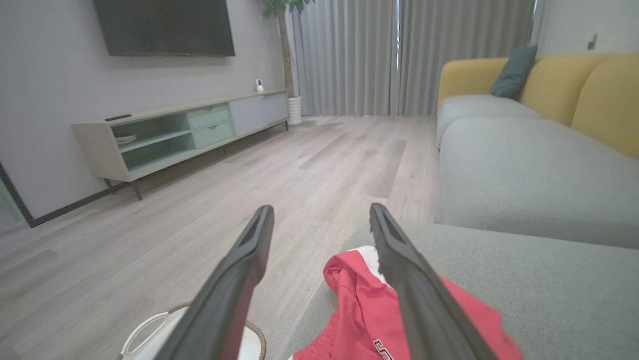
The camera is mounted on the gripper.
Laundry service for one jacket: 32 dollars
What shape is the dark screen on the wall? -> The screen is a flat rectangle.
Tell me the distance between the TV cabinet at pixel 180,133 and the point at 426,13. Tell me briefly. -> It's about 3.24 m.
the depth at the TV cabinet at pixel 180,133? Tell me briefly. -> 1.84 m or so.
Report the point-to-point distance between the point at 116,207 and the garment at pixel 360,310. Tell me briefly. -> I get 1.84 m.
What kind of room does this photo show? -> It shows a living room with a sofa and a wall-mounted TV.
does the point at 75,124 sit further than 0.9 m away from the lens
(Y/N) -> Y
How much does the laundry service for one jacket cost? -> 32 dollars
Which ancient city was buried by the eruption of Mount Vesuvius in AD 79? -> Pompeii was buried by the eruption of Mount Vesuvius.
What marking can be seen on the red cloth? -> White lettering
